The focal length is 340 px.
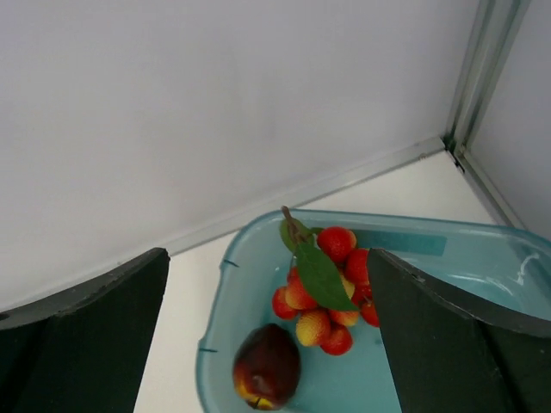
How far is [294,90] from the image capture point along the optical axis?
0.36 m

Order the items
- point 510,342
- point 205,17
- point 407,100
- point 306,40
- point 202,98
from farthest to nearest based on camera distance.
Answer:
point 407,100, point 202,98, point 306,40, point 205,17, point 510,342

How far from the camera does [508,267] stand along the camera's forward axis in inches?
14.05

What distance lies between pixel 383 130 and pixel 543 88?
0.582ft

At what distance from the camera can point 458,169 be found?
457 millimetres

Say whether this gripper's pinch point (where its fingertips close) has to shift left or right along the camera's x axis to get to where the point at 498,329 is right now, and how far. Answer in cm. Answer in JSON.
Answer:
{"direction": "right", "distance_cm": 4.9}

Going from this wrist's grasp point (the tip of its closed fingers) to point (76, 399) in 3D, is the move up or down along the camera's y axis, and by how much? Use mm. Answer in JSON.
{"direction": "down", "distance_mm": 26}

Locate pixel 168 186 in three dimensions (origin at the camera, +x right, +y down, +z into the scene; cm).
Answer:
(-13.6, -2.9, 42.9)

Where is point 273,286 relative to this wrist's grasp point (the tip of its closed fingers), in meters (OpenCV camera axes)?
(0.001, 0.079, 0.283)

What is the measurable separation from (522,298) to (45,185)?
1.767 feet

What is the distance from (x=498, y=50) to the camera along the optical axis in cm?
34.9

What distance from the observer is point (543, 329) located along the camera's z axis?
0.221 ft

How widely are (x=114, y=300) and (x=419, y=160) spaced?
0.47 meters

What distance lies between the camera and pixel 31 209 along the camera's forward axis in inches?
15.55

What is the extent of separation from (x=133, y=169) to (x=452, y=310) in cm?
37.7

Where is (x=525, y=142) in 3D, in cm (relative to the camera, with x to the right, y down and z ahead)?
(28.1, -7.5, 37.4)

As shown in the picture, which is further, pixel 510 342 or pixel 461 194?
pixel 461 194

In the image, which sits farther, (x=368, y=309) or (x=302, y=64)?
(x=368, y=309)

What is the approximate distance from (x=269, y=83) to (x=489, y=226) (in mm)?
263

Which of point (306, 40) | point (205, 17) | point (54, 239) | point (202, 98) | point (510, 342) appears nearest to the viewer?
point (510, 342)

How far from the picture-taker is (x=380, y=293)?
0.13 meters

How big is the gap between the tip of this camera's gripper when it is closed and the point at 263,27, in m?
0.23

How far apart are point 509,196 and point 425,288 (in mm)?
436

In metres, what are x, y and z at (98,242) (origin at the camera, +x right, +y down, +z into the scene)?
(-0.259, 0.048, 0.490)

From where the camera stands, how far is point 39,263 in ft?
1.62

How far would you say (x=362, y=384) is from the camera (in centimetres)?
37.5

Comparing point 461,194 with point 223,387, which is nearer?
point 223,387
